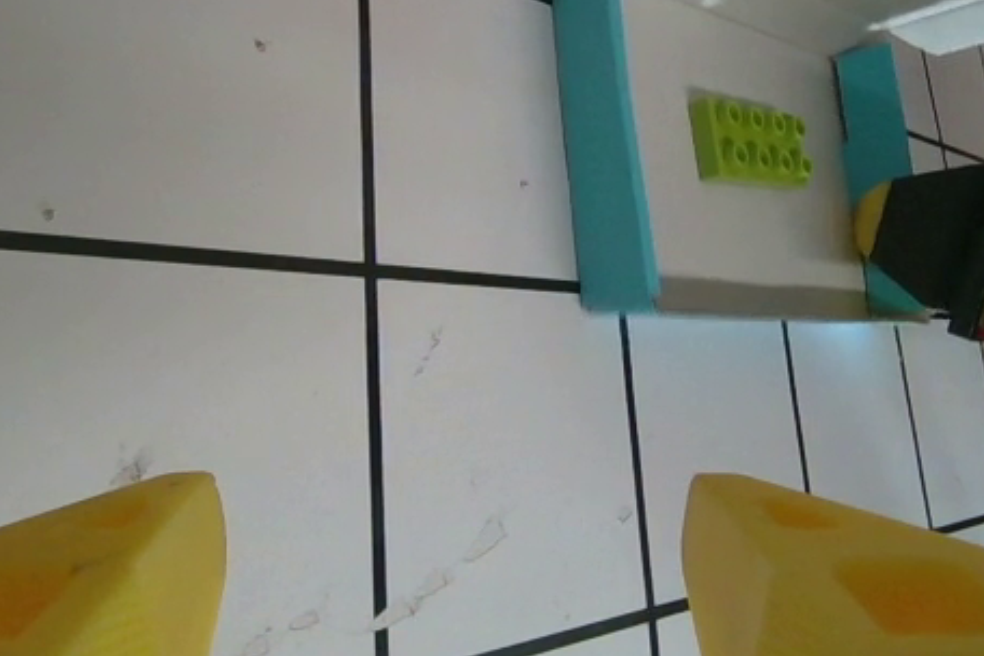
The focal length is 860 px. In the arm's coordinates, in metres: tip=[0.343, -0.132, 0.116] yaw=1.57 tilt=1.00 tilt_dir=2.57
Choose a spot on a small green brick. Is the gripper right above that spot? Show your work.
Small green brick: at (754, 143)
Spot straight below the gripper: (111, 502)
Gap right in the picture ≈ 0.234 m
Gap up in the picture ≈ 0.134 m
Picture right, in the arm's axes = (cos(yaw), sin(yaw)) = (cos(1.57), sin(1.57)) = (0.001, 1.000)
Picture up, in the arm's axes = (-sin(yaw), cos(yaw)) = (-1.000, 0.001)
Move = gap right * picture right + gap up * picture up = 0.234 * (0.001, 1.000) + 0.134 * (-1.000, 0.001) = (-0.134, 0.234) m
Target = tip + move = (0.343, -0.132) + (-0.134, 0.234) = (0.209, 0.102) m
Length of the move = sqrt((-0.134)^2 + 0.234^2) = 0.270 m
Lined up (within 0.02 m)? 0.270 >= 0.02, so no
